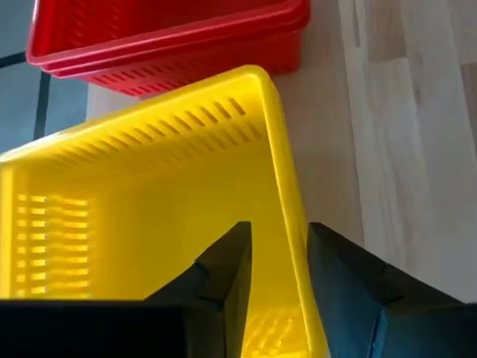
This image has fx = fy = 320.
Q1. What's the lateral misalignment of the yellow basket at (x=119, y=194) relative to the jaws? (Unit: meters)
A1. Left 0.111 m.

Q2. Let me know the depth of the yellow basket. (Unit: meters)
A2. Roughly 0.238 m.

